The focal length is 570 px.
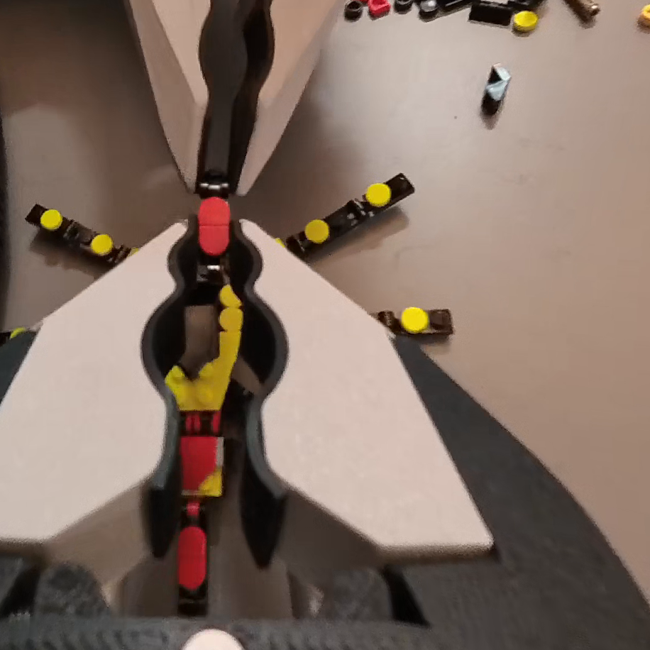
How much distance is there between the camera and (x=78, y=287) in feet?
0.671

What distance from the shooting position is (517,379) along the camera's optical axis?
192 millimetres

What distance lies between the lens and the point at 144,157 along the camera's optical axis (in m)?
0.222

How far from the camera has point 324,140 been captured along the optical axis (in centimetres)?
22.2

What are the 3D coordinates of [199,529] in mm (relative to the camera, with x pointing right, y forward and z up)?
(-38, 166, -58)

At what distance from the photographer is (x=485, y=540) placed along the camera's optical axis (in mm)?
72

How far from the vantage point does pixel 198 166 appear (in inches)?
6.04

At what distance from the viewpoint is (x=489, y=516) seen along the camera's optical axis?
0.074 metres

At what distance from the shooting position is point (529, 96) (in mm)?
225

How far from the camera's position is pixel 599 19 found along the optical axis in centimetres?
23.5

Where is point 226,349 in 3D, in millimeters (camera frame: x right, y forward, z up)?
(-33, 176, -7)

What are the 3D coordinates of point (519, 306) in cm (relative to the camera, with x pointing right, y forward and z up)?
(5.9, 20.0, 0.8)
